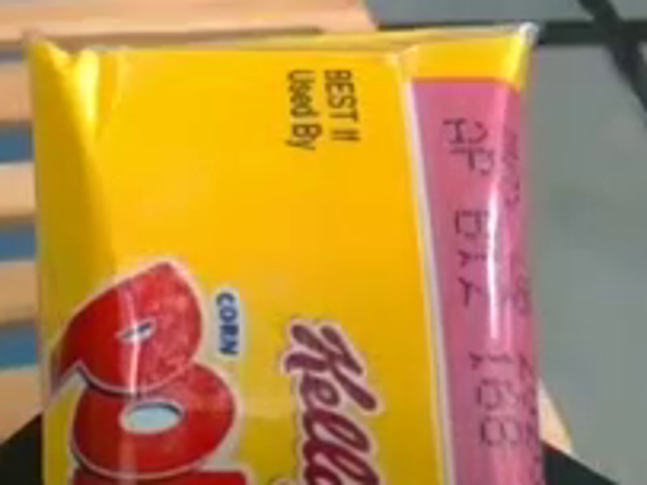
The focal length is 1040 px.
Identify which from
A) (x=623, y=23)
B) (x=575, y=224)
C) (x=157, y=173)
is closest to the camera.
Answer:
(x=157, y=173)

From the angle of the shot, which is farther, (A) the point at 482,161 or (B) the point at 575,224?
(B) the point at 575,224

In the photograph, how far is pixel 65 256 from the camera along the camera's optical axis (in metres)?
0.071

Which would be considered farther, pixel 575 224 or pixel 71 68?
pixel 575 224

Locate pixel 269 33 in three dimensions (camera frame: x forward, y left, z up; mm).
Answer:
(286, 16, 57)

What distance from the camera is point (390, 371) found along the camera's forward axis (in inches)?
2.79

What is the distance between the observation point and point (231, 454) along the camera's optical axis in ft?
0.222

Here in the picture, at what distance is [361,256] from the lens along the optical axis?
0.073 metres

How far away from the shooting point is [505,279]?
7.4cm

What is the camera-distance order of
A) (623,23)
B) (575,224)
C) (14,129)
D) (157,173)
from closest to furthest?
(157,173)
(14,129)
(575,224)
(623,23)

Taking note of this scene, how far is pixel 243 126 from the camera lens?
75mm

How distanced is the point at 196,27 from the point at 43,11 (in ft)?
0.134

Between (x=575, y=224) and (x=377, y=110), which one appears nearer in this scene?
(x=377, y=110)

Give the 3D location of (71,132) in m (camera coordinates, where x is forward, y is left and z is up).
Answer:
(0.073, 0.018, 0.008)

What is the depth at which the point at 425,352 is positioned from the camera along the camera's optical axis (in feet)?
0.234

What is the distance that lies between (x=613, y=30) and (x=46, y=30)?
1.888m

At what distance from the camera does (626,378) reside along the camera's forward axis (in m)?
1.523

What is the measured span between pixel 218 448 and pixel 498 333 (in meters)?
0.021

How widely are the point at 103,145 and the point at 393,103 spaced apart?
21 mm

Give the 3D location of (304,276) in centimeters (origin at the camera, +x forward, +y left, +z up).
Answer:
(7.2, 0.2, -0.2)

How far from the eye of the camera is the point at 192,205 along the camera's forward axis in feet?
0.238

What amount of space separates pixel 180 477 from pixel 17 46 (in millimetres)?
215
